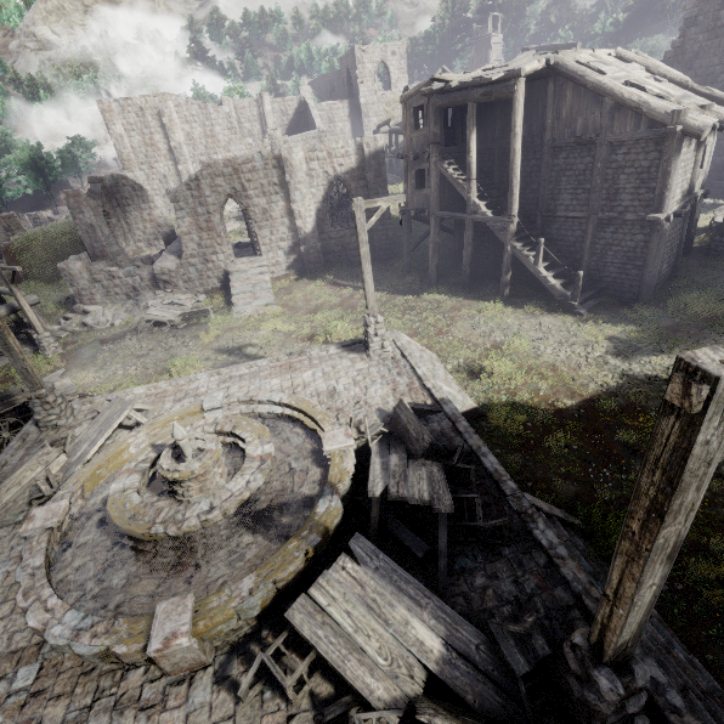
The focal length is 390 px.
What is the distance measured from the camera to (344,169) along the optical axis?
80.3 feet

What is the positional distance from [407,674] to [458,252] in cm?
2178

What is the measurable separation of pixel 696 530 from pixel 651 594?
6510 mm

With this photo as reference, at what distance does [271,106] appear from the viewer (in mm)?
46452

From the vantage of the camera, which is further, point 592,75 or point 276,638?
point 592,75

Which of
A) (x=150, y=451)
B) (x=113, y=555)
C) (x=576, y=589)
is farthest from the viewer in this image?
(x=150, y=451)

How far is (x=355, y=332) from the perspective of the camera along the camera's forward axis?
699 inches

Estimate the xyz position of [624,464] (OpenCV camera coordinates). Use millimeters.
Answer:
(6552, 2551, 9578)

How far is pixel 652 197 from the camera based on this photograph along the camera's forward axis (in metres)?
14.9

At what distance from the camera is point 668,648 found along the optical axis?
5.69 metres

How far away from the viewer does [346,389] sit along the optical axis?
1138cm

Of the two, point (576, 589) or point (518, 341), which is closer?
point (576, 589)

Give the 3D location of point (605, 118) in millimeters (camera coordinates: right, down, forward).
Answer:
(9519, -9511, 15072)

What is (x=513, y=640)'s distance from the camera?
16.1 feet

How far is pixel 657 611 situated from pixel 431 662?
4.68 m

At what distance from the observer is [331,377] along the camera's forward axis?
1209 cm

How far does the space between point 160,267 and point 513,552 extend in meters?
24.9

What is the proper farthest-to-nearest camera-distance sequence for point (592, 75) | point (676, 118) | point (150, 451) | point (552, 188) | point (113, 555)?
point (552, 188)
point (592, 75)
point (676, 118)
point (150, 451)
point (113, 555)

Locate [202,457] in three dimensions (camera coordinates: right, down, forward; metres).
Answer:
(-2.99, 1.79, 7.34)

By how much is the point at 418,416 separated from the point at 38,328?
20.7m

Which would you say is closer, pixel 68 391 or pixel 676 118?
pixel 676 118

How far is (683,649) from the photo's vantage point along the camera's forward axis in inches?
244

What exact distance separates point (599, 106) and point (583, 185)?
2845 millimetres
